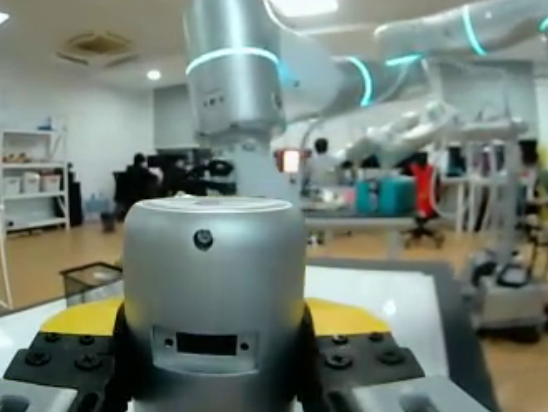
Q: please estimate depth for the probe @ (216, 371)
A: About 0.08 meters.
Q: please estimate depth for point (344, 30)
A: About 3.70 meters.
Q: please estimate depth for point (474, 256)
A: About 2.20 meters.
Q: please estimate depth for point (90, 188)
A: About 5.16 meters.
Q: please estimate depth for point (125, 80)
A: About 5.24 meters.
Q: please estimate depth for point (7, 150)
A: About 3.90 meters.
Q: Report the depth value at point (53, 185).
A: I'd say 4.40 meters.
